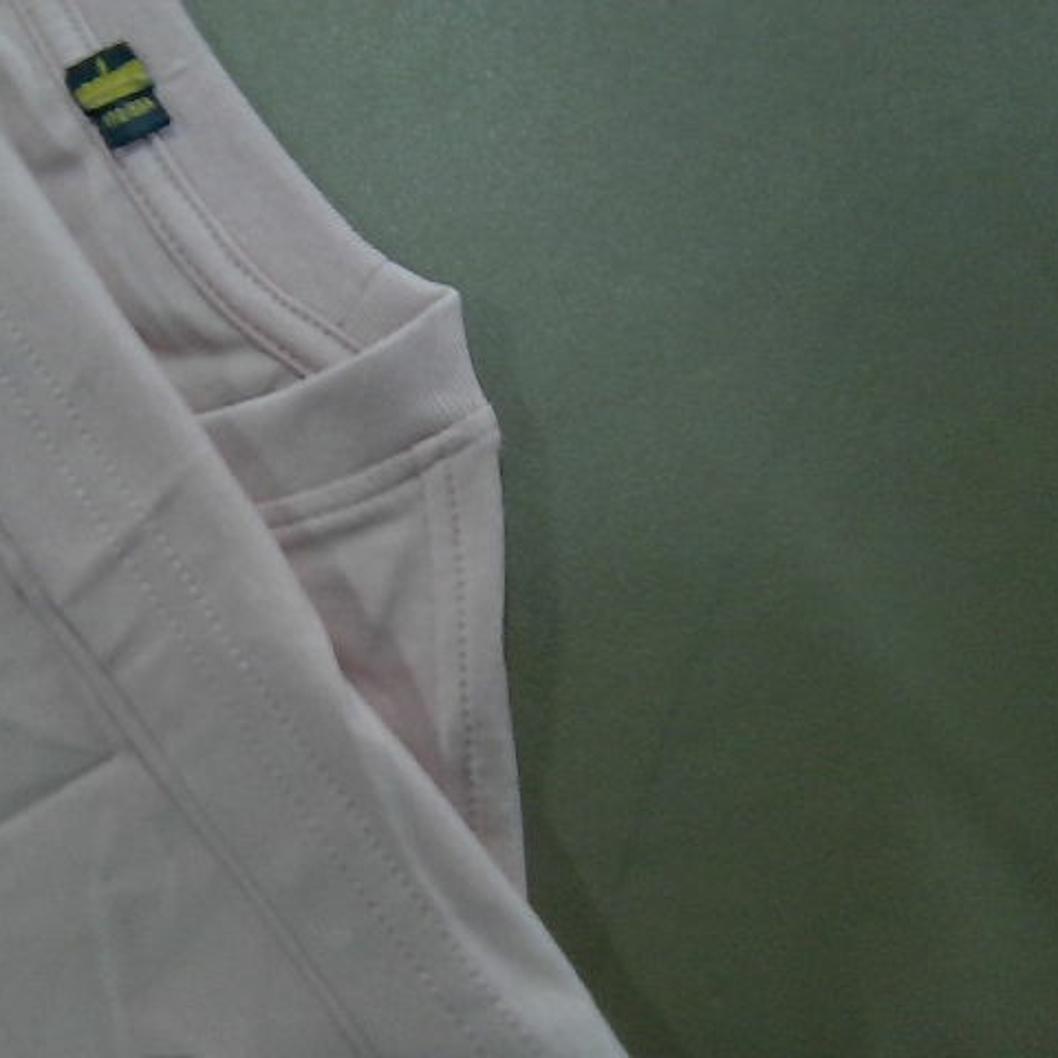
Input: Before I do anything, I need to know how wide the tag is. Roughly is fine.
Output: roughly 12 mm
